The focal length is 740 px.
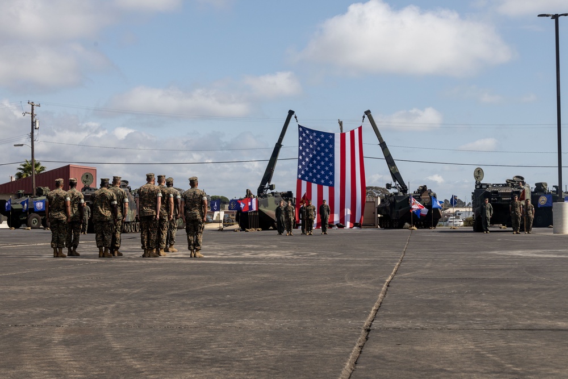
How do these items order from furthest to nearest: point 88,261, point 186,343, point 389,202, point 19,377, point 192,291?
1. point 389,202
2. point 88,261
3. point 192,291
4. point 186,343
5. point 19,377

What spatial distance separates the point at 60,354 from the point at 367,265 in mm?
8017

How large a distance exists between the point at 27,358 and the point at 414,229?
118 ft

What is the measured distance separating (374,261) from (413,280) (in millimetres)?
3815

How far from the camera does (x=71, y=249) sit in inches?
615

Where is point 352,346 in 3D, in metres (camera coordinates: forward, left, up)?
(4.89, -0.45, -1.04)

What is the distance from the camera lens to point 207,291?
27.2 ft

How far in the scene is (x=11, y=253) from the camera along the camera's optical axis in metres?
16.1

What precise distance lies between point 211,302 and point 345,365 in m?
3.19

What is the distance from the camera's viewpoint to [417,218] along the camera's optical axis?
145ft

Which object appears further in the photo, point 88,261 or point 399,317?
point 88,261

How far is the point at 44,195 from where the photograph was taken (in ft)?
147

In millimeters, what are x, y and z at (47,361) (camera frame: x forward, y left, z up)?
(4488, 1442, -1049)

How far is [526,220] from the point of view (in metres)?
32.1

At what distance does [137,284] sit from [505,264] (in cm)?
629

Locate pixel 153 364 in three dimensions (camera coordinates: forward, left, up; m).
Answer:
(4.38, 0.78, -1.04)

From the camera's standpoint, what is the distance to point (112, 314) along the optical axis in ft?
21.2

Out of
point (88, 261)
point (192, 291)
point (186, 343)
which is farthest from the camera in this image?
point (88, 261)

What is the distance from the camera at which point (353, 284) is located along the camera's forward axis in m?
8.89

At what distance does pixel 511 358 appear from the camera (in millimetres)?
4477

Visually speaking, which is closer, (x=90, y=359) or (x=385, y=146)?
(x=90, y=359)

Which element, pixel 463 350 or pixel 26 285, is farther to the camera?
pixel 26 285

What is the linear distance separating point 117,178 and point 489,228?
1389 inches
